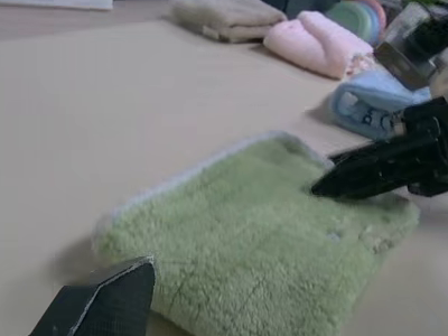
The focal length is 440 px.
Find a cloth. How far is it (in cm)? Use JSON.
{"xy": [235, 16], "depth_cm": 61.0}
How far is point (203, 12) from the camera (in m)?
0.60
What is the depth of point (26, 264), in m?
0.20
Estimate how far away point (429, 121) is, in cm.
26.5
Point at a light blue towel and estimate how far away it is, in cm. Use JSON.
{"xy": [364, 103], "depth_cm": 44.0}
